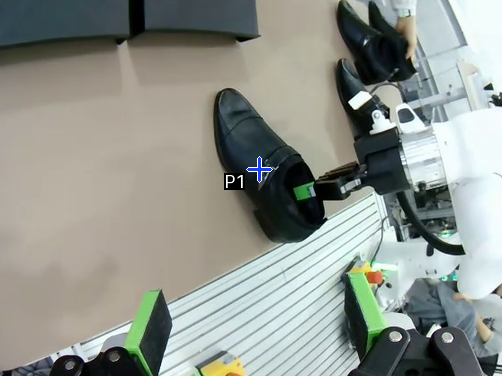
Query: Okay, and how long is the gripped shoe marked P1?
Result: Somewhere around 268 millimetres.
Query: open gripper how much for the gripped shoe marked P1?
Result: About 103 millimetres.
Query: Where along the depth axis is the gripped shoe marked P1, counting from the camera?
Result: That's 488 millimetres.
